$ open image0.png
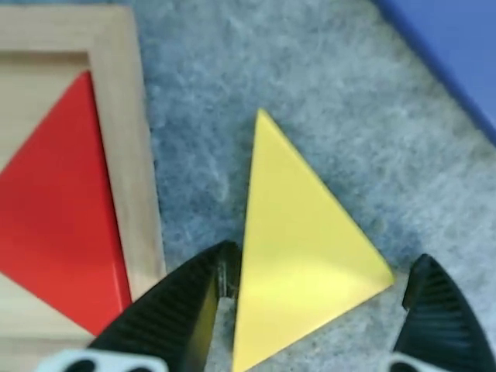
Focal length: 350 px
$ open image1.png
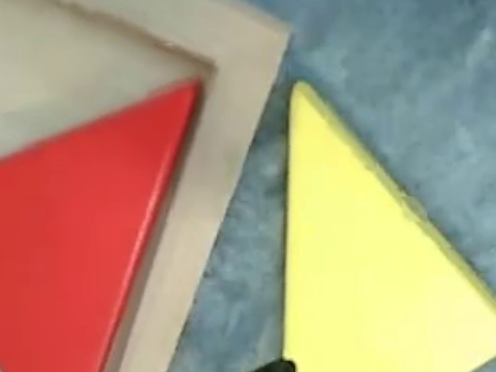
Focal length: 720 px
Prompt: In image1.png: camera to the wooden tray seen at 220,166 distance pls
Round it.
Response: Roughly 14 centimetres from the viewpoint.

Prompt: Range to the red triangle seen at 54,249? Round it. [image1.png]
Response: The red triangle seen at 54,249 sits about 15 centimetres away.

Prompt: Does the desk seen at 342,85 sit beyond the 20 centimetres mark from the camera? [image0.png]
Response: No.

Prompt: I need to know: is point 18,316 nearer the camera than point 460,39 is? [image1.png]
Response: No.

